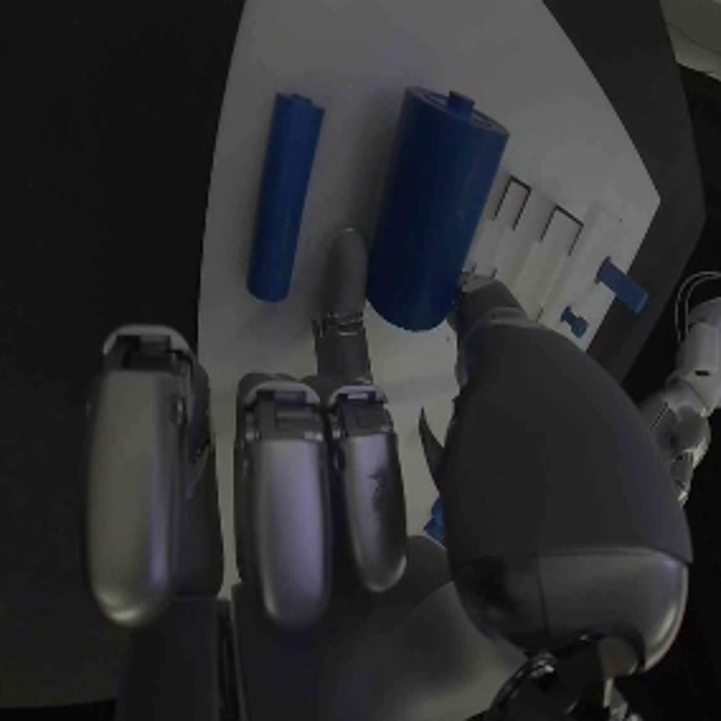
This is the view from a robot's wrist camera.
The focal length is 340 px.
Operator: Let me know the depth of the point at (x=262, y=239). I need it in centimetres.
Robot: 9.9cm.
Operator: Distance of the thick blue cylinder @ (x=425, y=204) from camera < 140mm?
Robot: Yes.
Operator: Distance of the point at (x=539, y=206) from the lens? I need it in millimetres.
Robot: 146mm.
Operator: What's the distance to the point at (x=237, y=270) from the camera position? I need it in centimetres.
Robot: 11.3cm.
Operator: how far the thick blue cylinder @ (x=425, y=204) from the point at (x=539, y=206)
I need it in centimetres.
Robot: 8.5cm.
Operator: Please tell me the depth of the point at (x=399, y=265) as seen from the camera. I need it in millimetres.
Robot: 113mm.
